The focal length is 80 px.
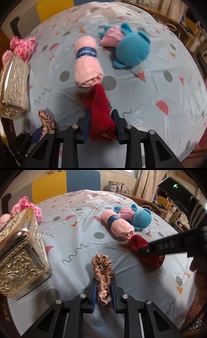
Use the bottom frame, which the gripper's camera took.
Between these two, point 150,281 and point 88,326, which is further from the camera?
point 150,281

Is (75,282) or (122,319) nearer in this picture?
(122,319)

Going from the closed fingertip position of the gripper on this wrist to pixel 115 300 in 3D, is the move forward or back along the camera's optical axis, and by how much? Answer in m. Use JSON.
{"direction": "back", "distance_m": 0.060}

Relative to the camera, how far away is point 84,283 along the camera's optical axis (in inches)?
4.64

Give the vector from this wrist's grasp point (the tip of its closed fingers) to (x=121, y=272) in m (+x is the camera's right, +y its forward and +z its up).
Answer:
(0.032, 0.006, 0.013)

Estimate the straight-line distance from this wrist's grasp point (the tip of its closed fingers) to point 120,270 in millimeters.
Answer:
36

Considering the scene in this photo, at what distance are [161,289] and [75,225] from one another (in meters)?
0.266

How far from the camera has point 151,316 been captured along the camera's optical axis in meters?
0.042

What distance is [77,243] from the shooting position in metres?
0.166

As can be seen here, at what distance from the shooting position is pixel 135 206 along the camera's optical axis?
215 millimetres

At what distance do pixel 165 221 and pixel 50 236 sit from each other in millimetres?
632

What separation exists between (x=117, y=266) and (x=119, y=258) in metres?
0.018

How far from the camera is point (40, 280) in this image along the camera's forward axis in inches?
3.83

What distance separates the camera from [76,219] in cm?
22.8

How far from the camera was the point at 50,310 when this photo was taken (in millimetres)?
49

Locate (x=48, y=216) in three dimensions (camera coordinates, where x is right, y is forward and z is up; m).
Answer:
(-0.245, 0.254, 0.196)

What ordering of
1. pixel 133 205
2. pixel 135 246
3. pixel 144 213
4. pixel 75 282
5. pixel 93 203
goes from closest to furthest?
pixel 75 282 → pixel 135 246 → pixel 144 213 → pixel 133 205 → pixel 93 203

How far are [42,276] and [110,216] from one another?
212 millimetres

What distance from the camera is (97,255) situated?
117 mm

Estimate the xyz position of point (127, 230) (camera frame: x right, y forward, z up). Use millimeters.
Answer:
(56, 166, 69)

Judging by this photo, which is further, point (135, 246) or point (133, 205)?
point (133, 205)

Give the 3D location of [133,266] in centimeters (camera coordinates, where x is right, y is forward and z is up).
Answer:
(6.0, 14.7, -1.1)

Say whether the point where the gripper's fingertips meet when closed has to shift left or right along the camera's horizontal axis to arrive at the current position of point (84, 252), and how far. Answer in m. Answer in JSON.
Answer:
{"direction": "left", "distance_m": 0.036}

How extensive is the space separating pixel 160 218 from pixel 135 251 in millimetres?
506

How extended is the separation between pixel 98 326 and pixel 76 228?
0.733 feet

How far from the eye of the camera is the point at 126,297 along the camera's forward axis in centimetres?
7.0

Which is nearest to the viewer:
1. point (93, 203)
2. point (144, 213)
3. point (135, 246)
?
point (135, 246)
